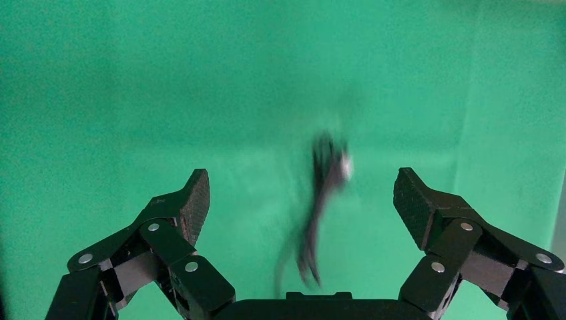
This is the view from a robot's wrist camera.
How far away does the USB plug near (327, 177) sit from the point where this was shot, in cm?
About 27.9cm.
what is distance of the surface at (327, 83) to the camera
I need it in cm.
That's 26.4cm.
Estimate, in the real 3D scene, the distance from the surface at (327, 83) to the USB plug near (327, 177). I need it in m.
Somewhere around 0.087m.
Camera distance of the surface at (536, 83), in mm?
Estimated at 311mm.
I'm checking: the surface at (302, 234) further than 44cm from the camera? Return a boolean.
False
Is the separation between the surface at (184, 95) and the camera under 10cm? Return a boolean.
False
